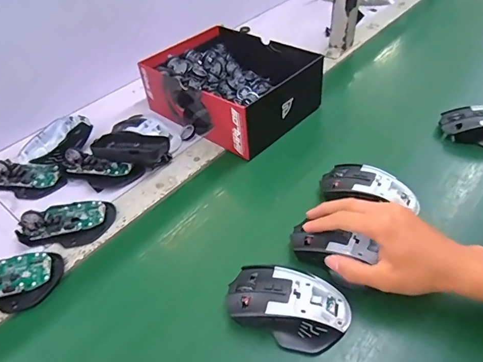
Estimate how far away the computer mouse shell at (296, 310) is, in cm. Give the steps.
Endpoints: (236, 276), (342, 336)
Real span: about 11.7 cm
Apparent span = sqrt((342 - 236)^2 + (336 - 276)^2) = 122 px
Focal length: about 380 px
Distance = focal length * real span / apparent span = 380 * 11.7 / 122 = 36.4 cm
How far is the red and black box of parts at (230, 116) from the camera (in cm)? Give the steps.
Endpoints: (138, 62), (313, 112)
Real span: about 30.2 cm
Apparent span = sqrt((313 - 138)^2 + (112 - 62)^2) = 182 px
Distance = focal length * real span / apparent span = 380 * 30.2 / 182 = 63.1 cm
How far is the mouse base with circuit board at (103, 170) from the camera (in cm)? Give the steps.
Endpoints: (63, 157), (142, 176)
Real span: about 11.6 cm
Apparent span = sqrt((142 - 63)^2 + (176 - 157)^2) = 81 px
Distance = focal length * real span / apparent span = 380 * 11.6 / 81 = 54.4 cm
